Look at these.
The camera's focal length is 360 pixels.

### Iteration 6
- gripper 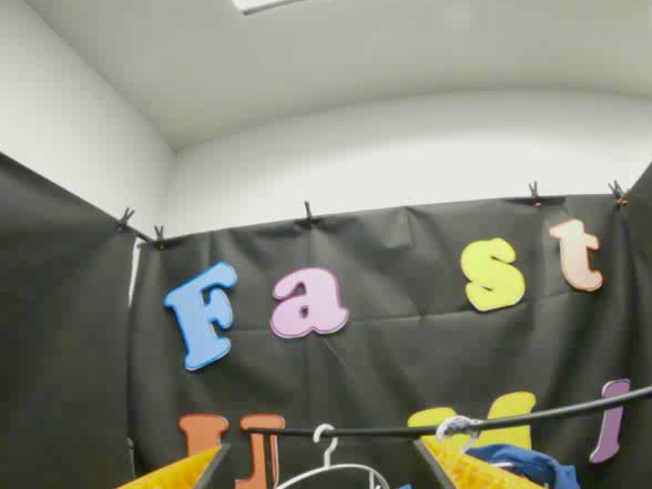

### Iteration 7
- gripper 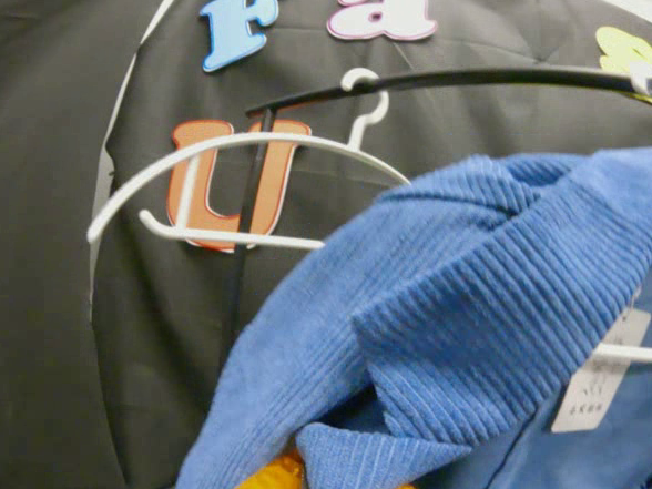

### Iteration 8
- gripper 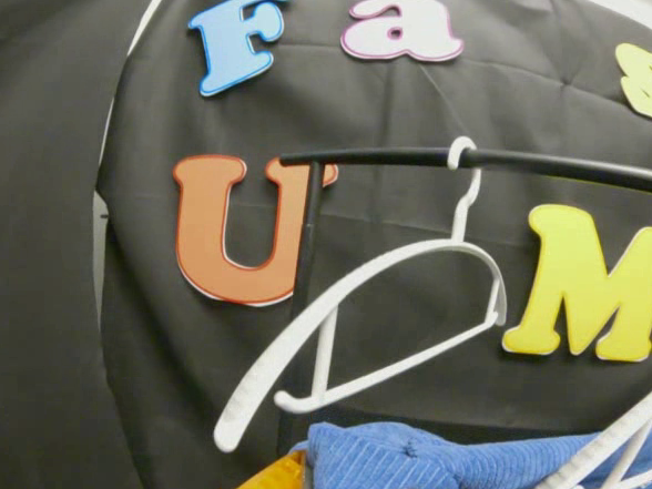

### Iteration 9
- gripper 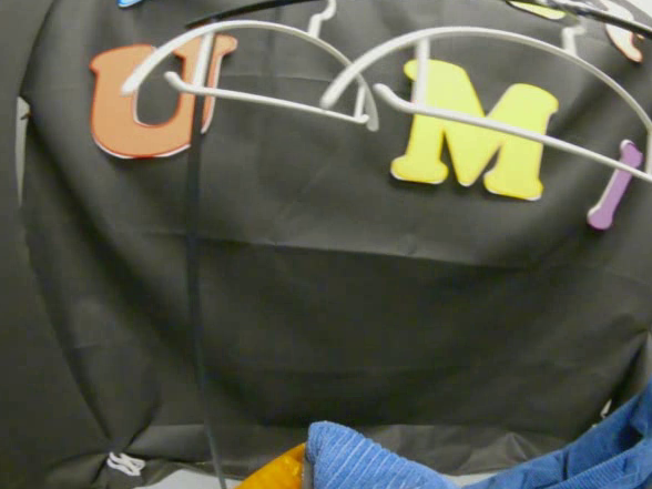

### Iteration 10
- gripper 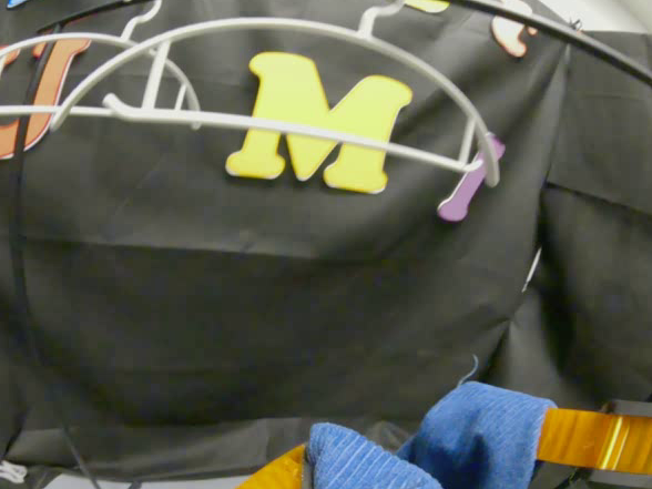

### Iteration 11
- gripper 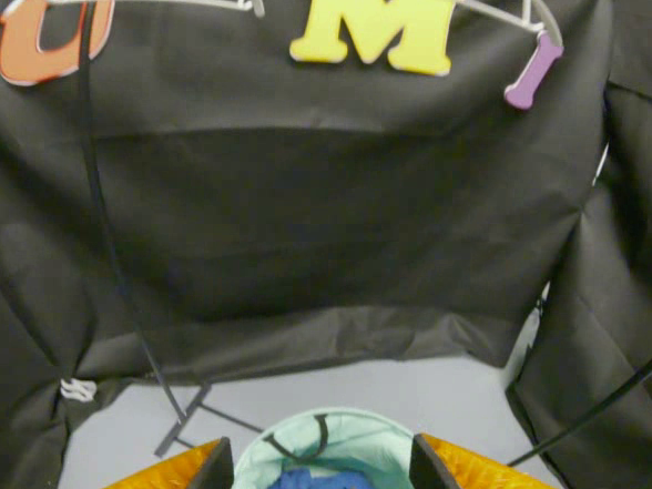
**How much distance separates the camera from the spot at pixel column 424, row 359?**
The depth is 1382 millimetres.

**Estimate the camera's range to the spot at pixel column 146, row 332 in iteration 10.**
Close to 678 millimetres.

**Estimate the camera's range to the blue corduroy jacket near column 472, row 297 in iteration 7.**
Roughly 83 millimetres.

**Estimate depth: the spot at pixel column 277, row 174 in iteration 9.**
616 millimetres or so.

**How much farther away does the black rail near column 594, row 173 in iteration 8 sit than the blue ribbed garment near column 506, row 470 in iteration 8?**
The gap is 74 millimetres.

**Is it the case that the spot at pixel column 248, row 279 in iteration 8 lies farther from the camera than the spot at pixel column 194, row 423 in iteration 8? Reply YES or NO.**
NO.

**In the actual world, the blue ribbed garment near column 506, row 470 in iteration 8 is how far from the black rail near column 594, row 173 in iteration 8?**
I'd say 191 millimetres.

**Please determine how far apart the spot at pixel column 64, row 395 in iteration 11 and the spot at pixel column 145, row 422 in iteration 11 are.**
I get 322 millimetres.

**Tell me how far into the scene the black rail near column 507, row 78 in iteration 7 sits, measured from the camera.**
Somewhere near 181 millimetres.

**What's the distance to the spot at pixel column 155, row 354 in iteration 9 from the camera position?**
798 millimetres.

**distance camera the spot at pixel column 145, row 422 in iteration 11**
Its depth is about 962 millimetres.

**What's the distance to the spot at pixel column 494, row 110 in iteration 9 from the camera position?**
Roughly 584 millimetres from the viewpoint.

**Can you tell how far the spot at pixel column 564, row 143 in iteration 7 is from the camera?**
Somewhere near 485 millimetres.

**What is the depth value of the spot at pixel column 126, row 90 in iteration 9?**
162 millimetres or so.

